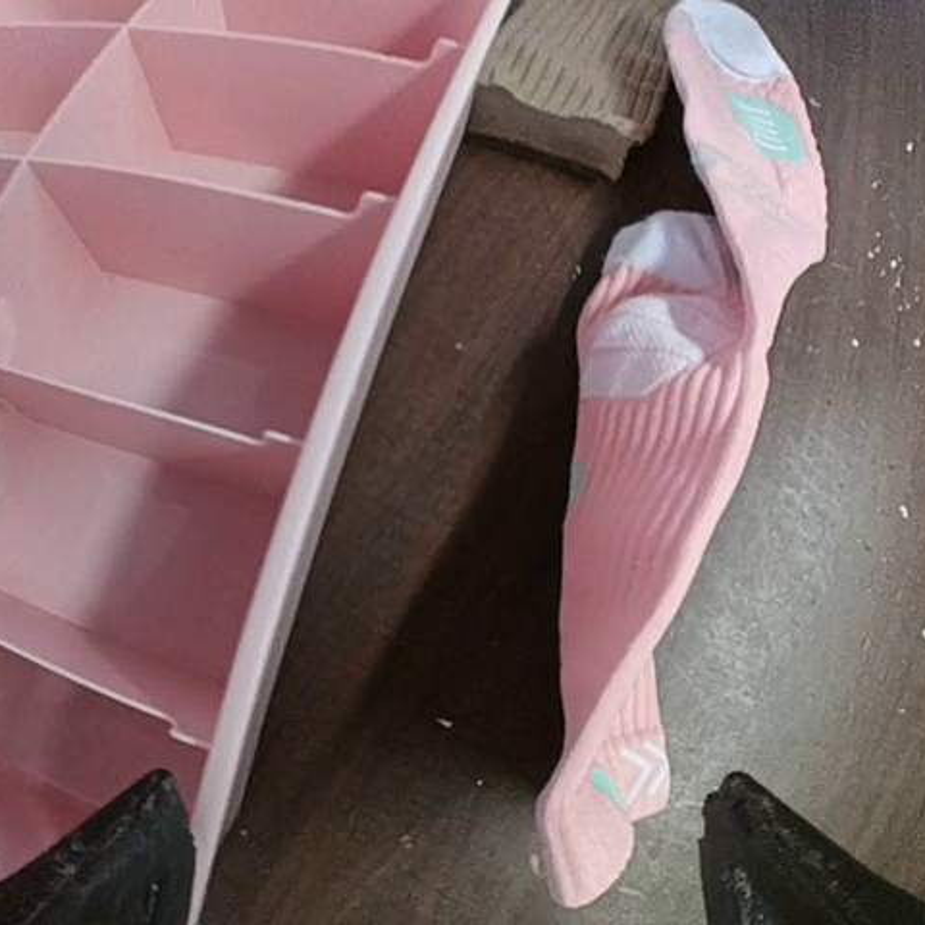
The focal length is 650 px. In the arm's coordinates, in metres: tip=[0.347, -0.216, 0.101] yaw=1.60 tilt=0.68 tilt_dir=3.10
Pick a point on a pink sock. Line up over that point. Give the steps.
Pink sock: pixel (683, 309)
Where the gripper would land: (428, 739)
Error right in the picture ≈ 0.076 m
Error up in the picture ≈ 0.126 m
Picture right, in the arm's axes = (cos(yaw), sin(yaw)) = (cos(1.60), sin(1.60)) = (-0.029, 1.000)
Picture up, in the arm's axes = (-sin(yaw), cos(yaw)) = (-1.000, -0.029)
Move = error right × picture right + error up × picture up = 0.076 × (-0.029, 1.000) + 0.126 × (-1.000, -0.029) = (-0.128, 0.072) m
Goal = tip + move = (0.347, -0.216) + (-0.128, 0.072) = (0.219, -0.144) m
Distance to move = √((-0.128)² + 0.072²) = 0.147 m
Already lined up (within 0.02 m)? 0.147 ≥ 0.02, so no
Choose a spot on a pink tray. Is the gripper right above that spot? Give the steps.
Pink tray: pixel (118, 230)
Where the gripper would land: (428, 739)
Error right in the picture ≈ -0.099 m
Error up in the picture ≈ 0.147 m
Picture right, in the arm's axes = (cos(yaw), sin(yaw)) = (cos(1.60), sin(1.60)) = (-0.029, 1.000)
Picture up, in the arm's axes = (-sin(yaw), cos(yaw)) = (-1.000, -0.029)
Move = error right × picture right + error up × picture up = -0.099 × (-0.029, 1.000) + 0.147 × (-1.000, -0.029) = (-0.144, -0.103) m
Goal = tip + move = (0.347, -0.216) + (-0.144, -0.103) = (0.203, -0.319) m
Distance to move = √((-0.144)² + (-0.103)²) = 0.177 m
Lined up (within 0.02 m)? 0.177 ≥ 0.02, so no
